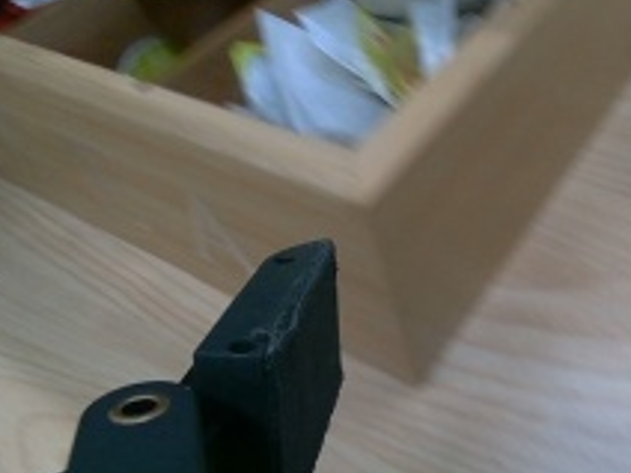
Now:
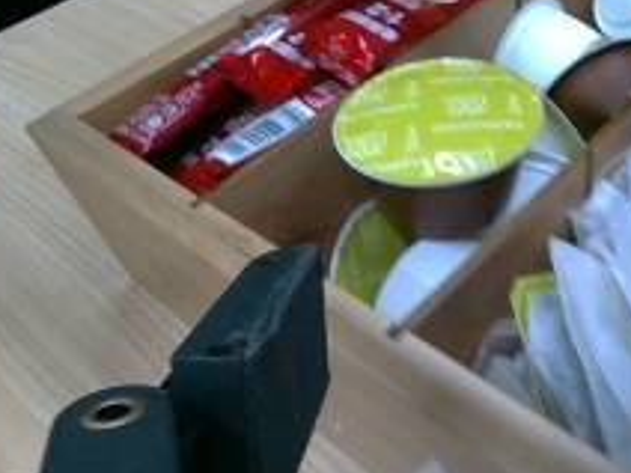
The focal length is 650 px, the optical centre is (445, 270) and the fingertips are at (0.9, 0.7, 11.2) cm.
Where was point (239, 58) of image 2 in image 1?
out of view
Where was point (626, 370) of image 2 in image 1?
[316, 89]
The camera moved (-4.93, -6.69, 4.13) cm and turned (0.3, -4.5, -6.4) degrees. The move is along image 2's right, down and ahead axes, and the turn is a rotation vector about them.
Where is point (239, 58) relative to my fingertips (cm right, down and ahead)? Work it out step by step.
Match in image 1: out of view, so can't triangulate
Estimated depth: about 20.4 cm
Right of the camera = (x - centre x) * depth / focal length = (239 - 445) * 20.4 / 650 = -6.5 cm
Down from the camera = (y - centre y) * depth / focal length = (58 - 270) * 20.4 / 650 = -6.7 cm
From the fingertips = (right, down, depth) - fingertips = (-6.5, -6.7, 20.4) - (0.9, 0.7, 11.2) = (-7.4, -7.4, 9.2) cm
Would the fingertips close on that exact spot? no
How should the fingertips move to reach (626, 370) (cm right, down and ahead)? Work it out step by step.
Match in image 1: (316, 89)
Lens distortion: small
With the camera's turn undone = (316, 89) rotated by (-0.3, 4.5, 6.4) degrees = (389, 84)
Shift in y = 84 - 370 = -286 px
Pixels from centre = 84 - 270 = -186 px
Depth = (focal length * move down - pixels from centre * move ahead) / shift = (650 * (-6.69) - (-186) * 4.13) / (-286) = (-4348.5 - (-768.18)) / (-286) = -3580.32 / (-286) = 12.5 cm
Right of the camera = (x - centre x) * depth / focal length = (626 - 445) * 12.5 / 650 = 3.5 cm
Down from the camera = (y - centre y) * depth / focal length = (370 - 270) * 12.5 / 650 = 1.9 cm
From the fingertips = (right, down, depth) - fingertips = (3.5, 1.9, 12.5) - (0.9, 0.7, 11.2) = (2.6, 1.2, 1.3) cm
Would the fingertips close on that exact spot? maybe
